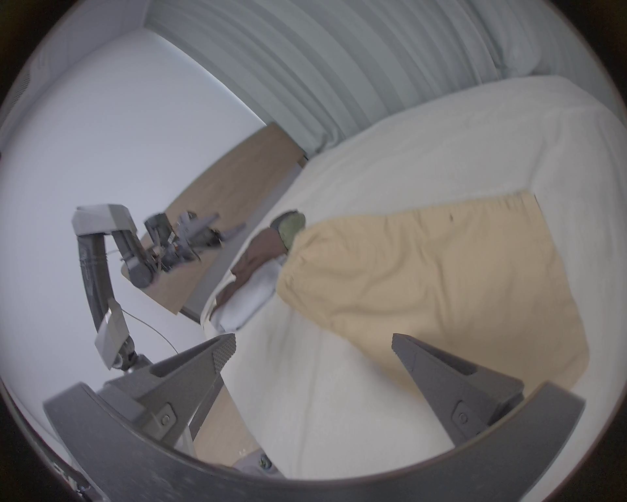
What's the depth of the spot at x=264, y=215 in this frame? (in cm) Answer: Approximately 112cm
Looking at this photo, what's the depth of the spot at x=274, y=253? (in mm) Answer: Approximately 528mm
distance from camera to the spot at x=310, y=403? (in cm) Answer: Approximately 19cm
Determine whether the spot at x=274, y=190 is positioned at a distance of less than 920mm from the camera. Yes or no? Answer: No
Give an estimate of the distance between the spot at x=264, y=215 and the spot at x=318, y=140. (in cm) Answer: Approximately 73cm
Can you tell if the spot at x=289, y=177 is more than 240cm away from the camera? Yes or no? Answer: No
